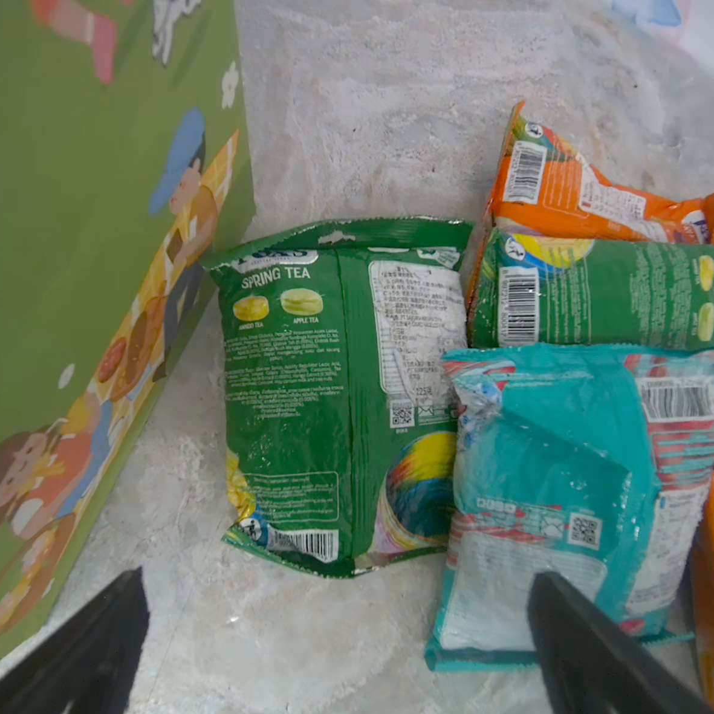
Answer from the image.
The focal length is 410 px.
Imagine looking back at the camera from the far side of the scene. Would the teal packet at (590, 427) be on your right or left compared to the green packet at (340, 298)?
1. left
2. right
1
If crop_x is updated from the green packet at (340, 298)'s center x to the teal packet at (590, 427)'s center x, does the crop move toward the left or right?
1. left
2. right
2
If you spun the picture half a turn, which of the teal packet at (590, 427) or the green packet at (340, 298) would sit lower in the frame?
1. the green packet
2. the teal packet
1
